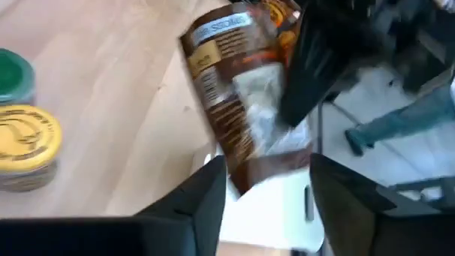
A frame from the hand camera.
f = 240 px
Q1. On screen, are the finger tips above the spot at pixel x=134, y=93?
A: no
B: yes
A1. A

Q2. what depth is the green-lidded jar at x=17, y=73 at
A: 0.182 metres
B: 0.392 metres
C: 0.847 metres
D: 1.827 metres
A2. A

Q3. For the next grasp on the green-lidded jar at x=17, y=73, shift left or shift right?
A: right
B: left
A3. B

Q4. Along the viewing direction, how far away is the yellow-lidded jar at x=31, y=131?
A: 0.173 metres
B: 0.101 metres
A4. A

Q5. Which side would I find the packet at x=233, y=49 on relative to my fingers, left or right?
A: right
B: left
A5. B

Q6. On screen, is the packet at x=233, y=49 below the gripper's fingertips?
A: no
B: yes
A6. A

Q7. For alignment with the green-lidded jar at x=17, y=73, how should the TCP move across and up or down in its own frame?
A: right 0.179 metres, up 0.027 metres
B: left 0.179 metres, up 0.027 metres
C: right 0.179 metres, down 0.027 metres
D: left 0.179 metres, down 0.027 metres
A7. B

